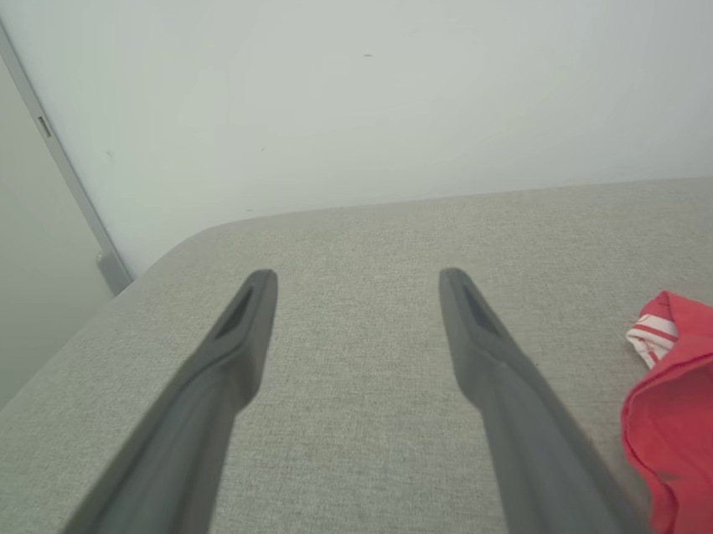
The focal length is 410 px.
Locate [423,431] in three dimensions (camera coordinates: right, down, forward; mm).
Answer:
(38, 91, 227)

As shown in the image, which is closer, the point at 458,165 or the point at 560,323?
the point at 560,323

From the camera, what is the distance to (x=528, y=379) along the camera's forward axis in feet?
0.231

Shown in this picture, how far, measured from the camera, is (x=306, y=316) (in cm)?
33.2

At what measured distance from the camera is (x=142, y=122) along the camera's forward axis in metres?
0.740

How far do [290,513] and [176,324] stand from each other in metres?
0.216

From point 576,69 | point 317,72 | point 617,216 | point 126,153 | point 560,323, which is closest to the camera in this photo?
point 560,323

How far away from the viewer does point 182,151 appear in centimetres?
75.9

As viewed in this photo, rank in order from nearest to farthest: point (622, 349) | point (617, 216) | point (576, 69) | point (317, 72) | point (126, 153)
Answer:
point (622, 349) → point (617, 216) → point (576, 69) → point (317, 72) → point (126, 153)

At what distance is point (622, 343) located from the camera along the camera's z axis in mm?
244

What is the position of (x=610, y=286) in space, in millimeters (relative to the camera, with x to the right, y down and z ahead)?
(185, 14, 286)

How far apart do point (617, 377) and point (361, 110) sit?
54.6 centimetres

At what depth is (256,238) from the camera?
0.496 metres

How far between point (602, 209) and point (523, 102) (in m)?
0.282

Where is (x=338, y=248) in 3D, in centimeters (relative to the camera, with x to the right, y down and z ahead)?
(-1.7, -2.0, 42.5)

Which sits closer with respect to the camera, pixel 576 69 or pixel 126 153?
pixel 576 69

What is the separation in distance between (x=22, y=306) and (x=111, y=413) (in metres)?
0.604

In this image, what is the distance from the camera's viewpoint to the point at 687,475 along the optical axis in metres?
0.155

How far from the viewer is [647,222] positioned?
1.148ft

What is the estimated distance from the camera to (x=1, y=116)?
0.691 meters

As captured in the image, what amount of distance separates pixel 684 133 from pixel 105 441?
784 mm

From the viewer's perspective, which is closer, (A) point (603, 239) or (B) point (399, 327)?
(B) point (399, 327)

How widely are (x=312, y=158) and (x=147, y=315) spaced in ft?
1.352
